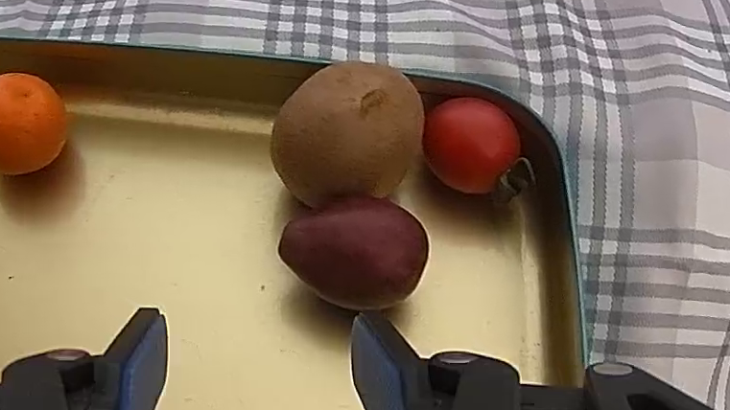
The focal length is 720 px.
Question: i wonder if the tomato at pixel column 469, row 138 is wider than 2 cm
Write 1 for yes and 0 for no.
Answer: 1

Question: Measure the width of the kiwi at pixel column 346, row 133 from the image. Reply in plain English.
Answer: About 5.2 cm.

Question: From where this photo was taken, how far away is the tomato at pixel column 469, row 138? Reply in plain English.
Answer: Its depth is about 24.2 cm.

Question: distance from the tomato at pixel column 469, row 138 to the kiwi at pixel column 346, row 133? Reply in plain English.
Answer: Somewhere around 4.8 cm.

